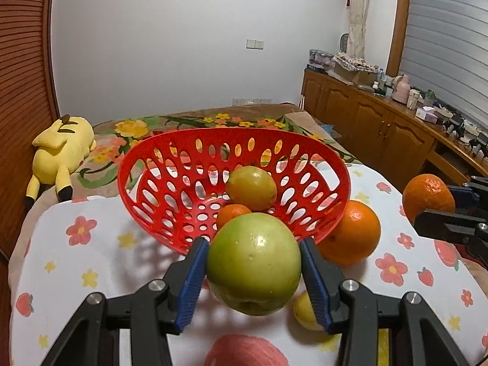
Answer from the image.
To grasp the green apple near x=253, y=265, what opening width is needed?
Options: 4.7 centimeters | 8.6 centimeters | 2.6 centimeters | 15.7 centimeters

4.7 centimeters

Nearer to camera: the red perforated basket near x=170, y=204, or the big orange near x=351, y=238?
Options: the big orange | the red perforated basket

the big orange

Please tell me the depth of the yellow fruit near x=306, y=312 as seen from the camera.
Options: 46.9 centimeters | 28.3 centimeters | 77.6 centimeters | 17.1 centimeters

17.1 centimeters

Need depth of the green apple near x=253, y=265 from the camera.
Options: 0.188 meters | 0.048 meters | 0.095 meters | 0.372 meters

0.095 meters

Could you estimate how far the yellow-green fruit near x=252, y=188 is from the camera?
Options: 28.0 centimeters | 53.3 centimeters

28.0 centimeters

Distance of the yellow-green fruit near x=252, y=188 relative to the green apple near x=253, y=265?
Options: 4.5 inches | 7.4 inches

7.4 inches

